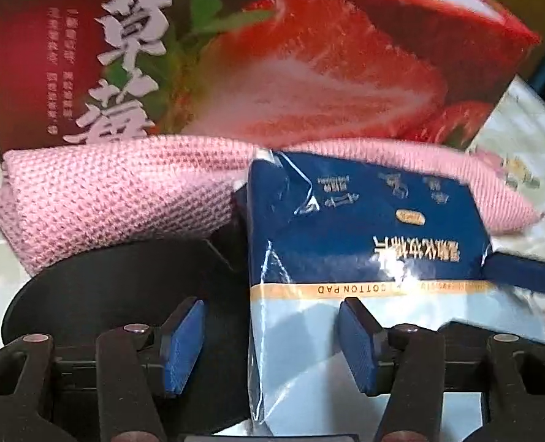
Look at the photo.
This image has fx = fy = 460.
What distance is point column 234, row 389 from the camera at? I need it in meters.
Roughly 0.161 meters.
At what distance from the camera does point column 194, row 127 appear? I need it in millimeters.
Close to 216 millimeters.
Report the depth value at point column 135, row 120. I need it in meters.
Around 0.202 meters.
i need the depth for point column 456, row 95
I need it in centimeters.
I'd say 26.1 centimeters.
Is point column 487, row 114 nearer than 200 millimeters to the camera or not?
nope
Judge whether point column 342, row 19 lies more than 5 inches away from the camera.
yep
